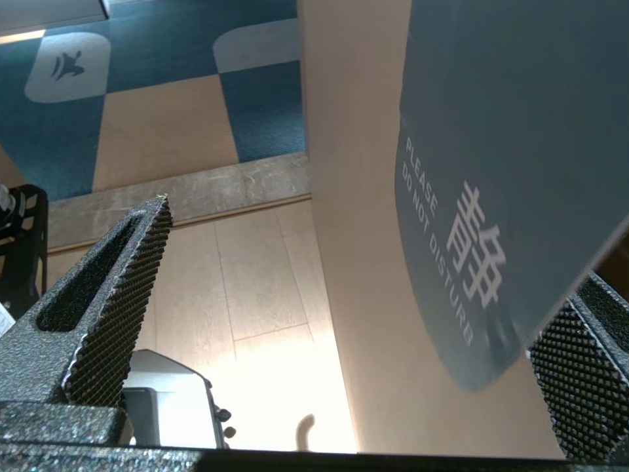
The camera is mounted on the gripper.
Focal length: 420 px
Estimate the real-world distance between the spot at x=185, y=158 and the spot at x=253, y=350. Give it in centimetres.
approx 83.5 centimetres
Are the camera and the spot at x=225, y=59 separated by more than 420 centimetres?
No.
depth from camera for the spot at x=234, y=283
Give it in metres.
It's about 1.204 metres away.
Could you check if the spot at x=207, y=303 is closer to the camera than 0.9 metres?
No.
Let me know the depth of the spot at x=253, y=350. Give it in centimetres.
107.3 centimetres from the camera.
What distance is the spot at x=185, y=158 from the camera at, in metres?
Maybe 1.572 metres.
